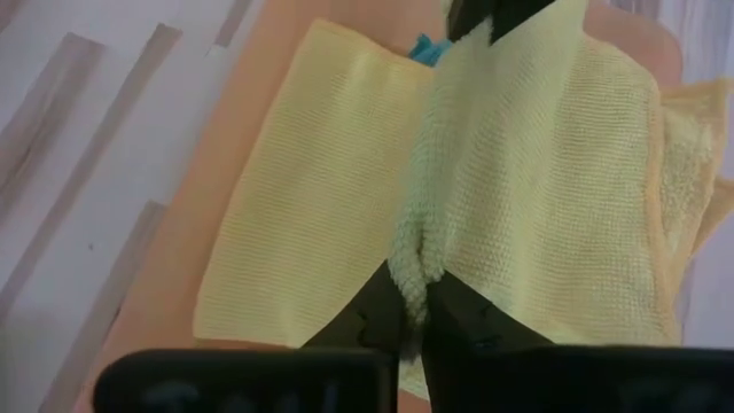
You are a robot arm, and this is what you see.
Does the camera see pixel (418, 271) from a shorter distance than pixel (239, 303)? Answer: Yes.
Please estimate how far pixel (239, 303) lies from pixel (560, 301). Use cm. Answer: The Euclidean distance from pixel (239, 303) to pixel (560, 301) measures 13.5 cm.
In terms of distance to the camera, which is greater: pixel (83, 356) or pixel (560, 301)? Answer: Of the pair pixel (83, 356) and pixel (560, 301), the one farther out is pixel (83, 356).
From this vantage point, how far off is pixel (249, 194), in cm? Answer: The distance between the lens and pixel (249, 194) is 17.4 cm.
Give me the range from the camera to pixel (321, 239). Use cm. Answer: Pixel (321, 239) lies at roughly 16.8 cm from the camera.
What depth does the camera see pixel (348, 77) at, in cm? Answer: From the viewpoint of this photo, pixel (348, 77) is 18.0 cm away.
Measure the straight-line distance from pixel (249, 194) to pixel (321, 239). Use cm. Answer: The segment joining pixel (249, 194) and pixel (321, 239) has a length of 4.0 cm.
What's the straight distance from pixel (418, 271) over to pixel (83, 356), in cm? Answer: The actual distance between pixel (418, 271) and pixel (83, 356) is close to 18.9 cm.
